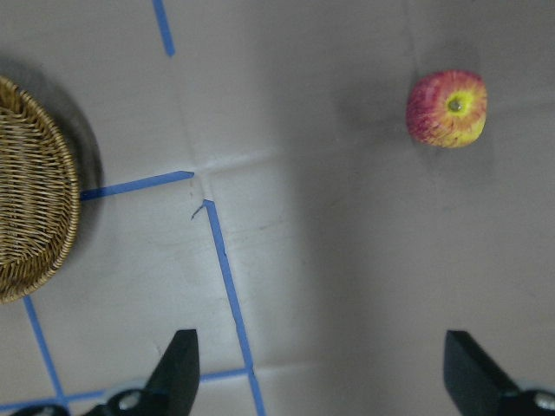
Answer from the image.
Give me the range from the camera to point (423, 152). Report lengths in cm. 41.5 centimetres
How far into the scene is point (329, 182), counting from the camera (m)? 0.425 metres
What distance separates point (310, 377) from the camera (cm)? 46.7 centimetres
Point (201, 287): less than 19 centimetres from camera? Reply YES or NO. NO
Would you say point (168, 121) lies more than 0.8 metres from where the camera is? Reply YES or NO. NO
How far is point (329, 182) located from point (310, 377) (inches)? 9.0 inches
